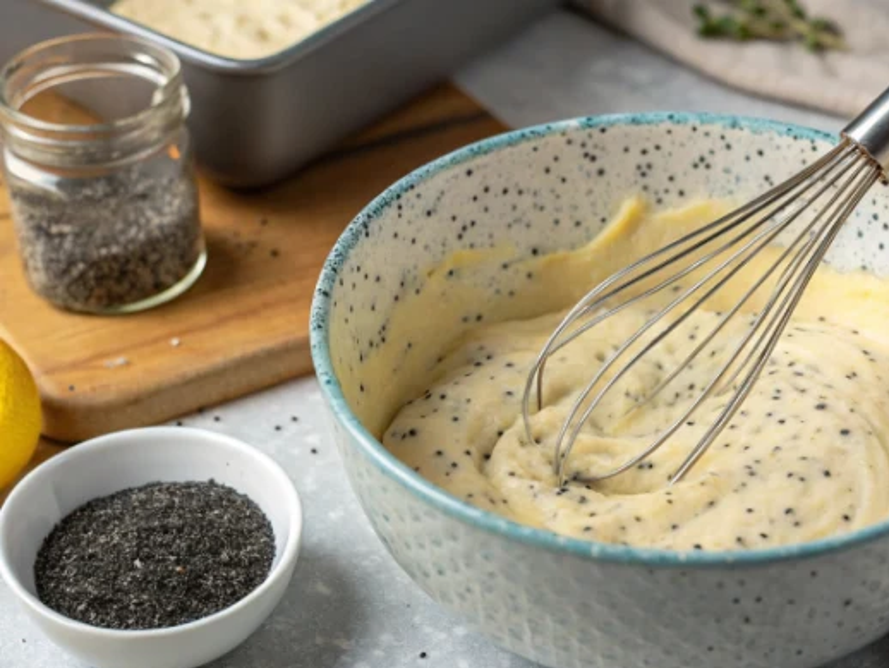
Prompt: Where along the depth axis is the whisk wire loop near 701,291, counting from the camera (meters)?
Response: The depth is 0.595m.

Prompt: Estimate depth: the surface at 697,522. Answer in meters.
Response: It's about 0.500m away.

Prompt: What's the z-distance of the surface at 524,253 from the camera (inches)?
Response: It's about 23.3in away.

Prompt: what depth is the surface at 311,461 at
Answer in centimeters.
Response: It's about 59.5cm away.

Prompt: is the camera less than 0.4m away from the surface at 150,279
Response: No.

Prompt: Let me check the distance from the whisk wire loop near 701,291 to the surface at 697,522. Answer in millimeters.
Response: The distance is about 112mm.

